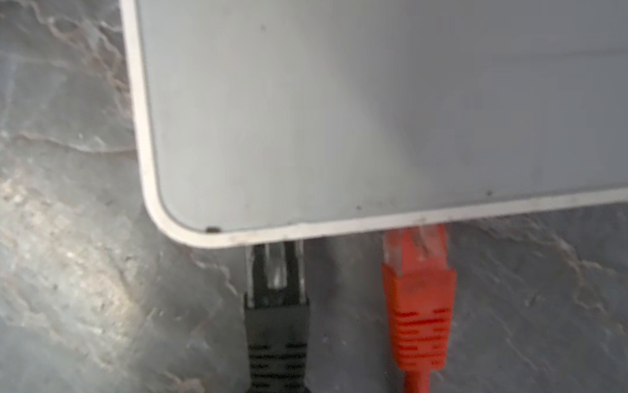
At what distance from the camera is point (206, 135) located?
0.228 feet

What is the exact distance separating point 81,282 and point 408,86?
80 millimetres

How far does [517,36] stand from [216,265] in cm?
7.5

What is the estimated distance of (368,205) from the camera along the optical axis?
0.253 feet

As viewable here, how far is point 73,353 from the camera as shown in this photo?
0.087 m

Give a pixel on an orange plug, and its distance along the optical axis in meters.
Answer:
(417, 298), 0.088 meters

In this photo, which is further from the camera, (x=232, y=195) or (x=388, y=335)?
(x=388, y=335)

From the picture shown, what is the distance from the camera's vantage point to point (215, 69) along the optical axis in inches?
2.67

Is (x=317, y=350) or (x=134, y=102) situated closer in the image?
(x=134, y=102)

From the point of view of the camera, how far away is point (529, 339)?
0.108 meters

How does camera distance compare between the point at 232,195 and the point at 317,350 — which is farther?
the point at 317,350

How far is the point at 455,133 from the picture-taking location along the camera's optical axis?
3.05 inches

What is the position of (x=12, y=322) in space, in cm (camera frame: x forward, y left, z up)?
(8.4, 6.9, -2.7)

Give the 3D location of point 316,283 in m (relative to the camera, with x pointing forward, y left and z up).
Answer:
(0.096, 0.000, -0.019)

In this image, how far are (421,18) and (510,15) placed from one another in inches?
0.65

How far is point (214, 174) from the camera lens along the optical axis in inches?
2.79

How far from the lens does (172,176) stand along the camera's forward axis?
0.069 m

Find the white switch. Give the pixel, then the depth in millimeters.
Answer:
[405,48], 74 millimeters

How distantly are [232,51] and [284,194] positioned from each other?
26 millimetres

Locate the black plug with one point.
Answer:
(276, 335)
